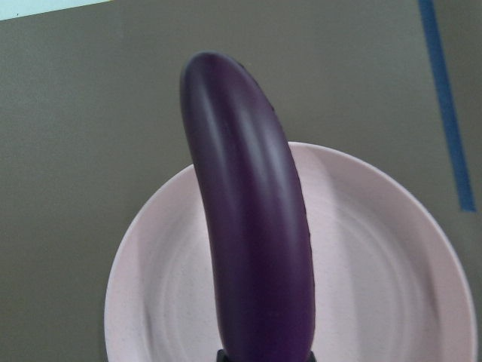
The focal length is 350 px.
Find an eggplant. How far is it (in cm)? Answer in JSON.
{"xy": [248, 180], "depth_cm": 10.8}
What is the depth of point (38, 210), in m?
0.273
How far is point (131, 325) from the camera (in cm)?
23.9
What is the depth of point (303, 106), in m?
0.261
